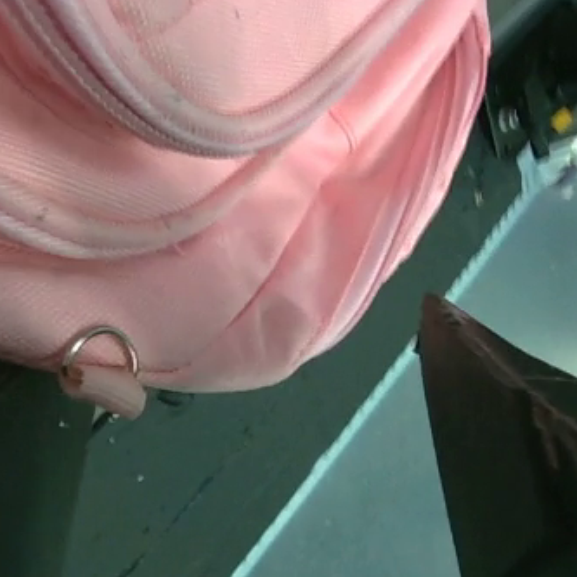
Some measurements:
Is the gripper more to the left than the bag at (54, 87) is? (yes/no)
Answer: No
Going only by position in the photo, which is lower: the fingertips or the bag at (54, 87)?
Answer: The fingertips
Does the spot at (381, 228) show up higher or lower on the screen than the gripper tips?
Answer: Higher
